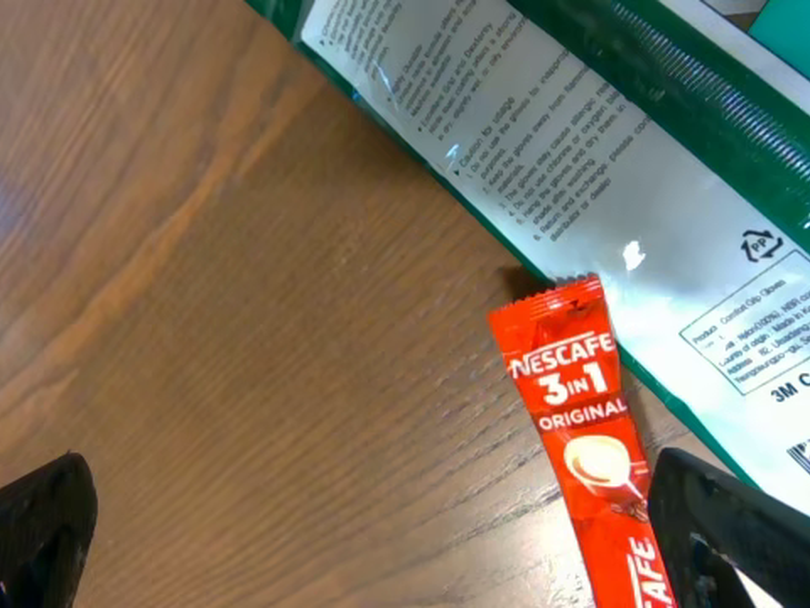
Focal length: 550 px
How far are the fingers' ends from the orange packet? (Unit: cm) Leave out the unit.
Answer: 8.9
